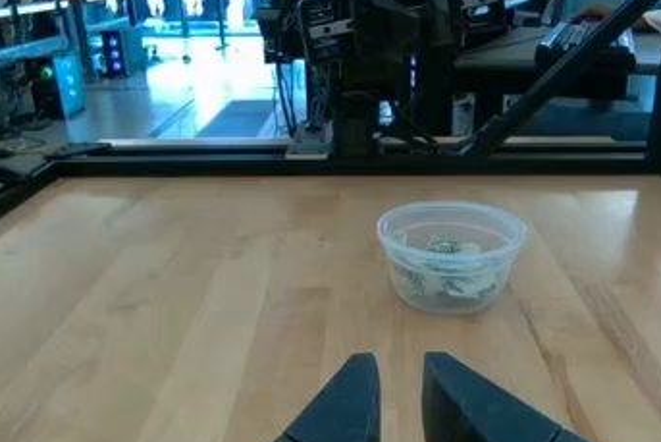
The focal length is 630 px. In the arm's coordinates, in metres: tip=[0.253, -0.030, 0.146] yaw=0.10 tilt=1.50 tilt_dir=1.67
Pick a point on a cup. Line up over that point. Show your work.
Cup: pixel (449, 257)
Going straight down, the gripper lands: below the picture
Gap right in the picture ≈ 0.062 m
Gap up in the picture ≈ 0.287 m
Picture right, in the arm's axes = (cos(yaw), sin(yaw)) = (cos(0.10), sin(0.10)) = (0.995, 0.100)
Picture up, in the arm's axes = (-sin(yaw), cos(yaw)) = (-0.100, 0.995)
Move = gap right × picture right + gap up × picture up = 0.062 × (0.995, 0.100) + 0.287 × (-0.100, 0.995) = (0.033, 0.292) m
Target = tip + move = (0.253, -0.030) + (0.033, 0.292) = (0.286, 0.262) m
Length of the move = √(0.033² + 0.292²) = 0.294 m
Lined up before the move (within 0.02 m)? 0.294 ≥ 0.02, so no
